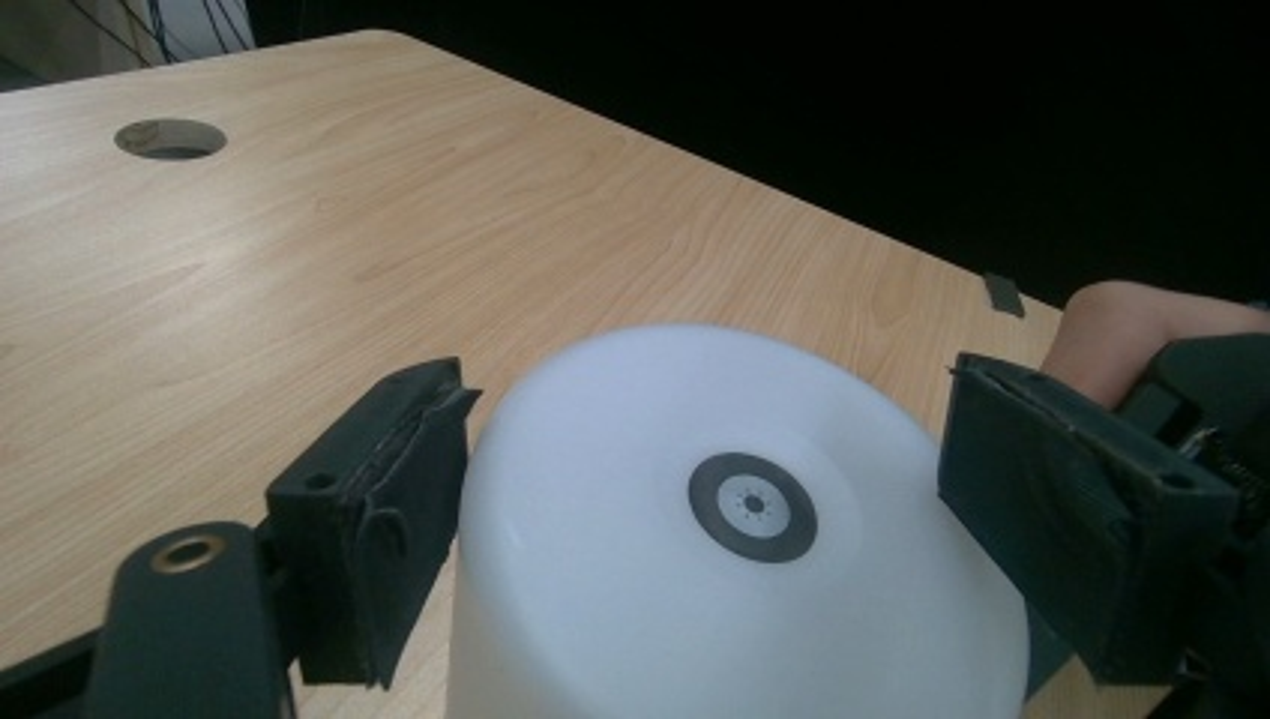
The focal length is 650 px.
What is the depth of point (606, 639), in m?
0.070
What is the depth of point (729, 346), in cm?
11.0
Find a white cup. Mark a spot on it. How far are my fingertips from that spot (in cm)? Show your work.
Where the fingertips would meet: at (691, 403), depth ≈ 11.4 cm
White cup: at (732, 525), depth ≈ 8.3 cm
Forward = object depth - fingertip depth = 8.3 - 11.4 = -3.1 cm
Right of the fingertips ≈ 0.3 cm
Down from the fingertips ≈ 1.4 cm
Total distance = √(forward² + right² + down²) = √((-3.1)² + 0.3² + 1.4²) = 3.4 cm
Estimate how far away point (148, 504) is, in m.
0.196
